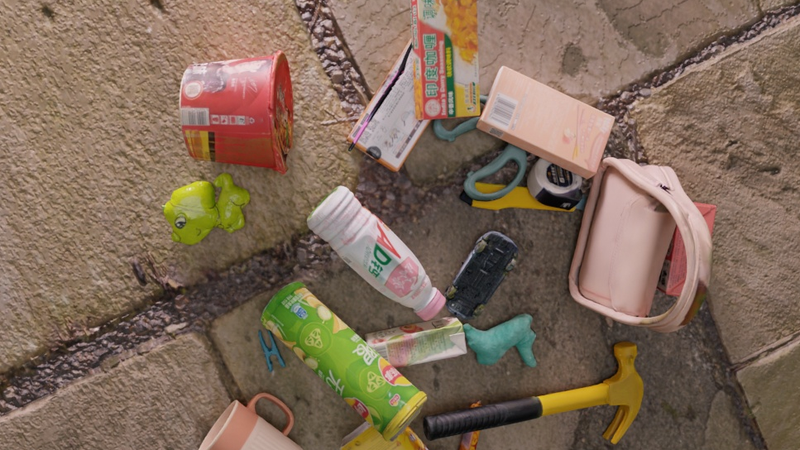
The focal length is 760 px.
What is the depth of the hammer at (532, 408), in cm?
98.3
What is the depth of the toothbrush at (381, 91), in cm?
91.5
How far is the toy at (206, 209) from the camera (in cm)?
92.6
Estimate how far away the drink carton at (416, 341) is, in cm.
96.0
